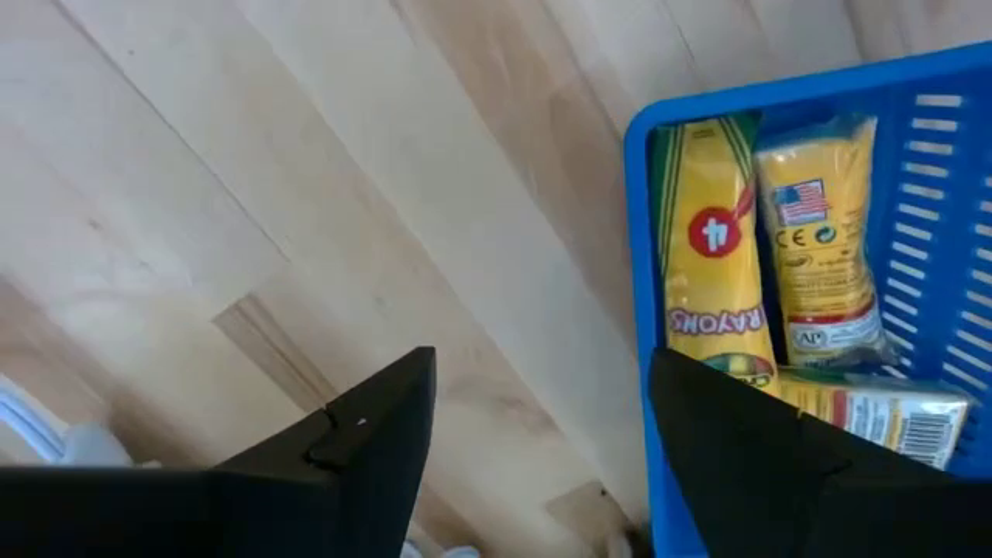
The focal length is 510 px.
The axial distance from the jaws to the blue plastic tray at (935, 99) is 2.4 inches.
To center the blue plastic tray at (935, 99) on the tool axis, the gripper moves 4.6 inches right and 2.1 inches up.
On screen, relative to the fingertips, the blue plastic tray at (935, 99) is higher.
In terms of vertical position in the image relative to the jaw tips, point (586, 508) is further down.
